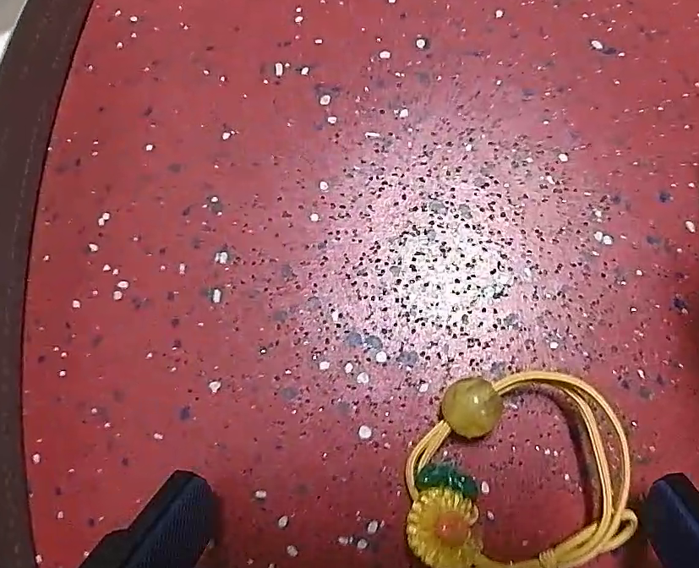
Between the spot at <166, 435> and the spot at <357, 26>, the one more in the foreground is the spot at <166, 435>.
Measured point to point, the spot at <275, 445> and the spot at <166, 435> are 1.2 inches apart.
In the depth comparison of the spot at <28, 267> and the spot at <308, 401>, the closer one is the spot at <308, 401>.
The distance from the spot at <28, 267> to the spot at <357, 26> is 5.1 inches.
The camera is separated from the spot at <229, 299> by 5.3 inches.
Looking through the camera, the spot at <264, 374> is about 5.1 inches away.
The depth of the spot at <275, 445> is 4.8 inches.
From the spot at <308, 401> to the spot at <229, 299> it is 1.3 inches.
